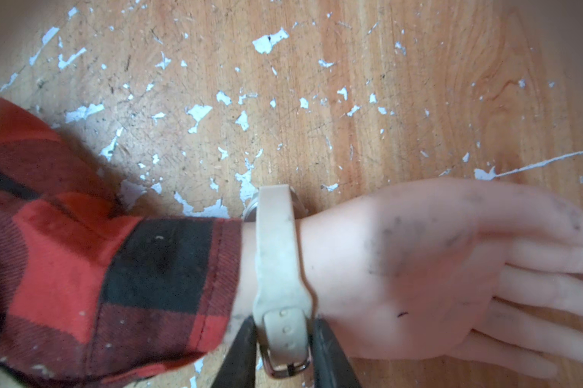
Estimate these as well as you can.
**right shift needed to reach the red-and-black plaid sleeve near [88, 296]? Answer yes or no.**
No.

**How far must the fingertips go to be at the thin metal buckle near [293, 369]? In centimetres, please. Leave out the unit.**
1.0

